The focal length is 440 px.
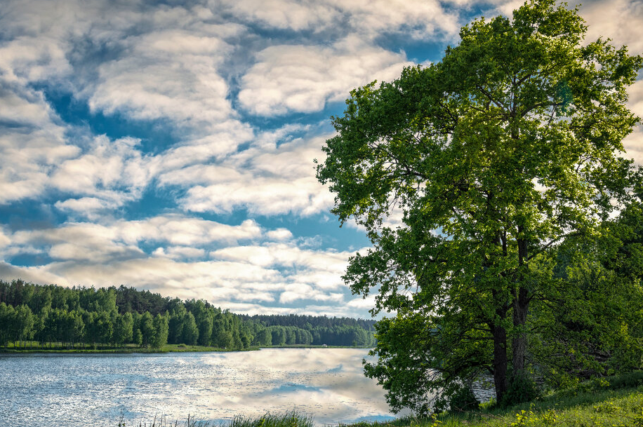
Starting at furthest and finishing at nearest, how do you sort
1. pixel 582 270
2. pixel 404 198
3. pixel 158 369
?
pixel 158 369 > pixel 582 270 > pixel 404 198

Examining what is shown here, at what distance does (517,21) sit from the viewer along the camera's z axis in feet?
65.2

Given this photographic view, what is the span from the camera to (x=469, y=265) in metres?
16.5

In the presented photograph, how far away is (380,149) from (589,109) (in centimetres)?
894

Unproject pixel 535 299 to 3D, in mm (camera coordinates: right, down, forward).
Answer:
(9220, 3734, 19372)

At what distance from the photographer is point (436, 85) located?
759 inches

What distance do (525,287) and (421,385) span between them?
243 inches

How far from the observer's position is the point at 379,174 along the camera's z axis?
1994 centimetres

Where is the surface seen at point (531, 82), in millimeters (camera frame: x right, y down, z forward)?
(8736, -5457, 19207)

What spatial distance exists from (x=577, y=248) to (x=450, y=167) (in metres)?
7.00

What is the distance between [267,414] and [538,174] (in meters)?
15.9

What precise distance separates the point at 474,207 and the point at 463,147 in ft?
7.97

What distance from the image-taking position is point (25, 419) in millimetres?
26670

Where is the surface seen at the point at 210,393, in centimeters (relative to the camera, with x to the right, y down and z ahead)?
(-1085, 1760, 4147)

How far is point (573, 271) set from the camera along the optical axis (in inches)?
971

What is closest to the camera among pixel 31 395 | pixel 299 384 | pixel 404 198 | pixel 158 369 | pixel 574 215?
pixel 574 215

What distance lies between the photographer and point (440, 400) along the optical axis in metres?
19.6

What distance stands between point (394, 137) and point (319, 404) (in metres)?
24.6

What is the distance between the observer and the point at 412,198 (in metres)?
20.3

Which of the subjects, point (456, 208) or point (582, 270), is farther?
point (582, 270)

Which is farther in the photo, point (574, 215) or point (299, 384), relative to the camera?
point (299, 384)

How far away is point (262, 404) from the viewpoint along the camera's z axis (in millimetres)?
35401
